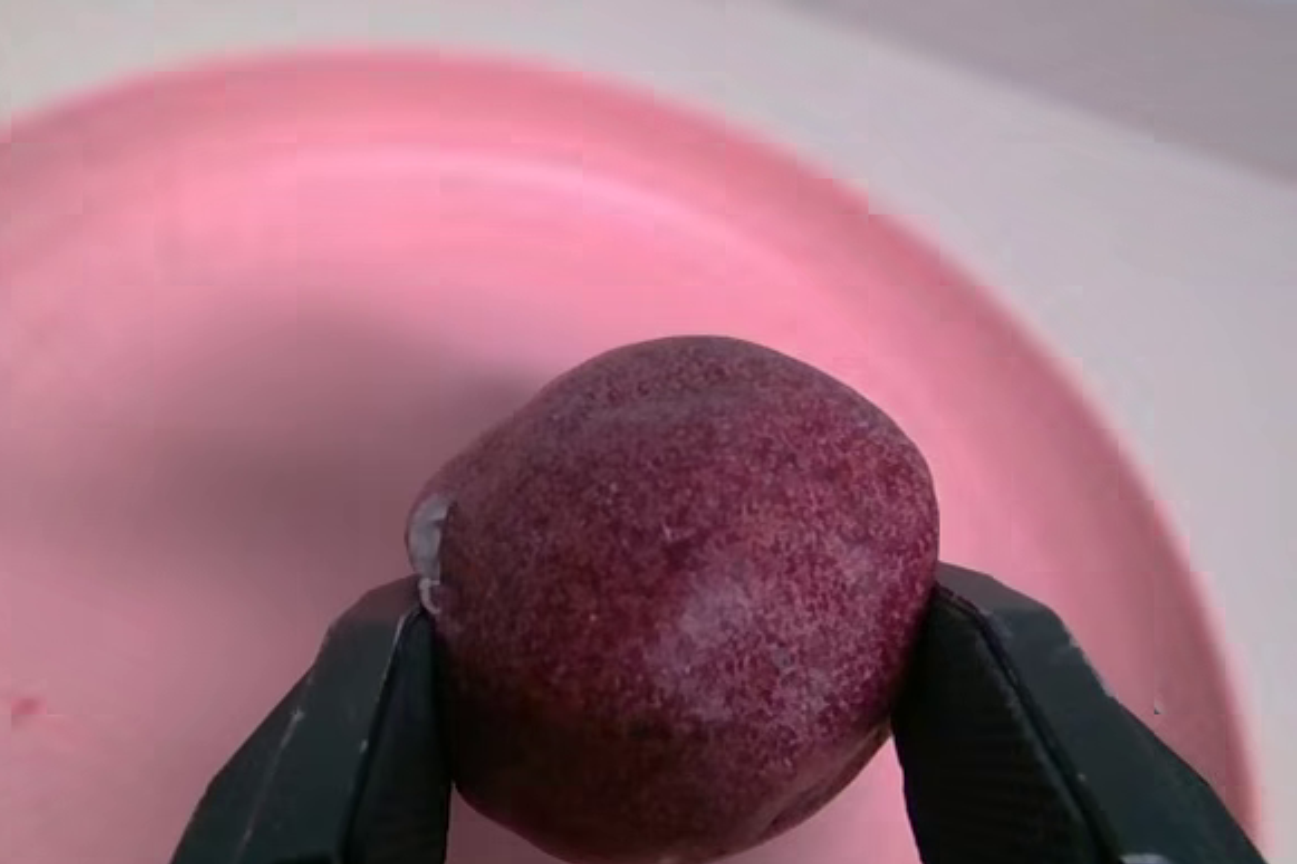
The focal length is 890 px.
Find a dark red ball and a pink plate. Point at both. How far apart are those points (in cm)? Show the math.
Dark red ball: pixel (675, 563), depth ≈ 7.4 cm
Pink plate: pixel (193, 318), depth ≈ 14.3 cm
Difference across the image ≈ 8.0 cm
Depth difference = 14.3 - 7.4 = 6.9 cm
Straight-line distance = √(difference across the image² + depth difference²) = √(8.0² + 6.9²) = 10.6 cm
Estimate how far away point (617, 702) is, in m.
0.07
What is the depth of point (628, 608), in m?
0.07
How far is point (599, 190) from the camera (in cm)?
18.2
